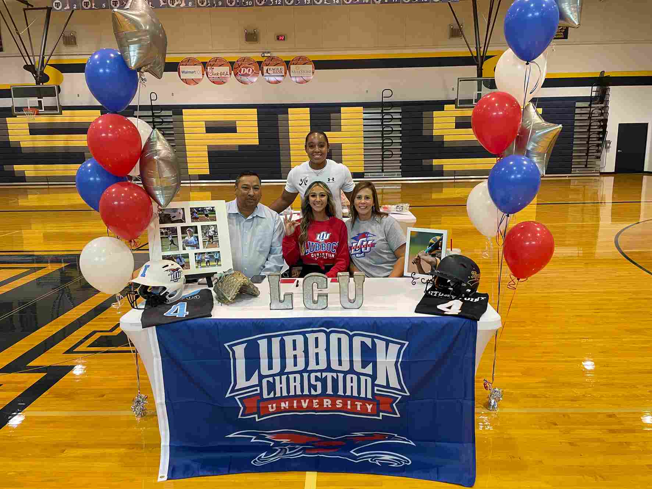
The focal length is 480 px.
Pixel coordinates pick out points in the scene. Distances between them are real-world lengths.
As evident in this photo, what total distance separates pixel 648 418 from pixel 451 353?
5.17 feet

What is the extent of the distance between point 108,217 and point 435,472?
2.34 meters

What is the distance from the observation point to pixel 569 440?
291cm

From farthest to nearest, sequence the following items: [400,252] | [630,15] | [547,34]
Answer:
[630,15] → [400,252] → [547,34]

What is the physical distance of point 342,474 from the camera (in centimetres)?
266

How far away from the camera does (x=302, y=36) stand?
1438cm

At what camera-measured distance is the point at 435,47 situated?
1446 centimetres

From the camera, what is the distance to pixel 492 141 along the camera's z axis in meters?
2.92

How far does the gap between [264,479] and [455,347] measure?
127 cm

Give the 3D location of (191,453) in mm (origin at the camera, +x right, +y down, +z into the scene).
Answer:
(-775, 1203, 2778)

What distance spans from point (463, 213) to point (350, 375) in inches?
303

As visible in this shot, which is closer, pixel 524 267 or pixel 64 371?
pixel 524 267

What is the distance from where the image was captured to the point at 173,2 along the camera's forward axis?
31.6 feet

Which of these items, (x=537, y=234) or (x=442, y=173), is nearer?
(x=537, y=234)

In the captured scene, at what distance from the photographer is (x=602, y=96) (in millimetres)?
14840

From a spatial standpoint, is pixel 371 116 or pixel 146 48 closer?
pixel 146 48

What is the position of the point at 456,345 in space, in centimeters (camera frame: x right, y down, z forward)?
(70, 54, 260)

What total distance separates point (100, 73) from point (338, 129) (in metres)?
12.6

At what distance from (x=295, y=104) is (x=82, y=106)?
6.61 m

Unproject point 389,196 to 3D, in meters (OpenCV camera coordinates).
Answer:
(1.54, -1.14, 11.62)

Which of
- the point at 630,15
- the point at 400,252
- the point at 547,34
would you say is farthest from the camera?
the point at 630,15

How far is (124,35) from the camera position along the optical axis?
2715 mm

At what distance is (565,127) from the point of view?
1507 cm
